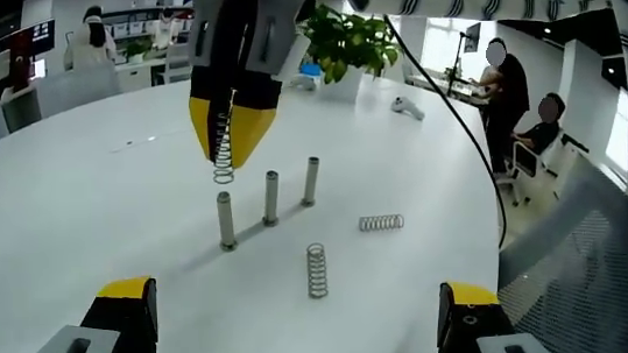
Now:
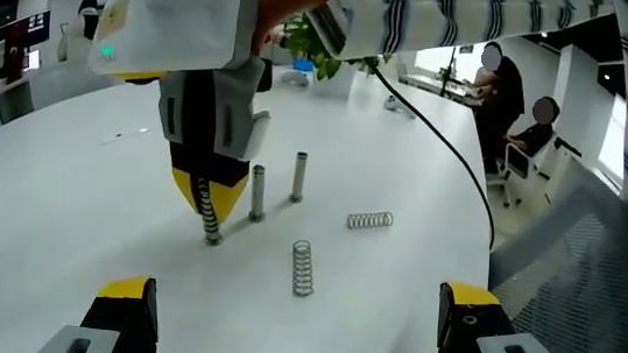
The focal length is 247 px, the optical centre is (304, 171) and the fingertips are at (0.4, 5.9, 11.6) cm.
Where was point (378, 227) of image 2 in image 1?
[389, 229]
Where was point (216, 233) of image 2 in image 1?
[231, 238]
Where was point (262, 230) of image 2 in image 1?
[275, 234]
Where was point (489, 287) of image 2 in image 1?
[500, 285]
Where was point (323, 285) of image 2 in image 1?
[336, 288]
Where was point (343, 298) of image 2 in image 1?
[355, 300]
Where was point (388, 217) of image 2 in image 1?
[399, 219]
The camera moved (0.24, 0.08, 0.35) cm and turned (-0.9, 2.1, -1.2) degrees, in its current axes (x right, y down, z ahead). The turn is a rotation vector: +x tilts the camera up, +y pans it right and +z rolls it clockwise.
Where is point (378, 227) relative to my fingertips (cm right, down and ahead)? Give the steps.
Match in image 1: (389, 229)
Lens distortion: small
With the camera's turn undone = (389, 229) rotated by (0.9, -2.1, 1.2) degrees = (378, 226)
Parallax in y = 226 - 227 = -1 px, too small to triangulate
Estimated depth ≈ 26.0 cm
Right of the camera ≈ 8.2 cm
Down from the camera ≈ 6.3 cm
From the fingertips = (right, down, depth) - fingertips = (8.2, 6.3, 26.0) - (0.4, 5.9, 11.6) = (7.8, 0.4, 14.4) cm
If I closed now, would that point be between the fingertips? no
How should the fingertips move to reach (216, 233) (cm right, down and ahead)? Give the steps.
Match in image 1: (231, 238)
Lens distortion: small
With the camera's turn undone = (231, 238) rotated by (0.9, -2.1, 1.2) degrees = (220, 233)
Parallax in x = 220 - 216 = 4 px, too small to triangulate
Estimated depth ≈ 20.3 cm
Right of the camera ≈ -7.8 cm
Down from the camera ≈ 5.5 cm
From the fingertips = (right, down, depth) - fingertips = (-7.8, 5.5, 20.3) - (0.4, 5.9, 11.6) = (-8.2, -0.4, 8.7) cm
If I closed now, would that point be between the fingertips? no
